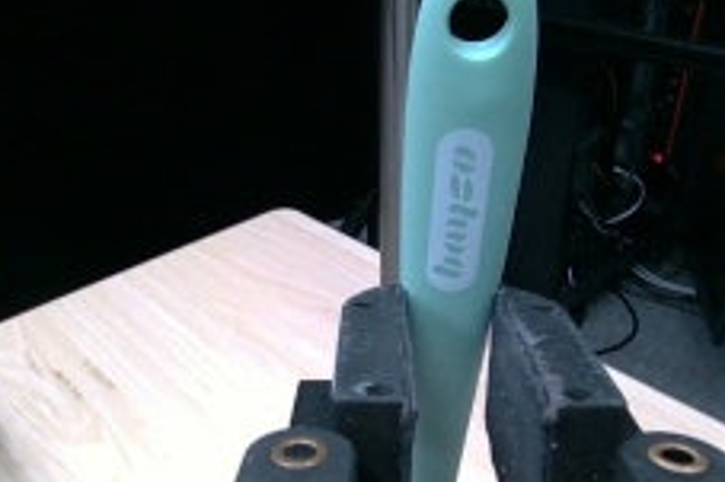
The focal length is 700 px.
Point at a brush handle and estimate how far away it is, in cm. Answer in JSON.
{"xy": [471, 75], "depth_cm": 8.3}
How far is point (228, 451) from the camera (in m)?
0.51
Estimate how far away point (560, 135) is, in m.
1.33
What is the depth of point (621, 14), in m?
1.36
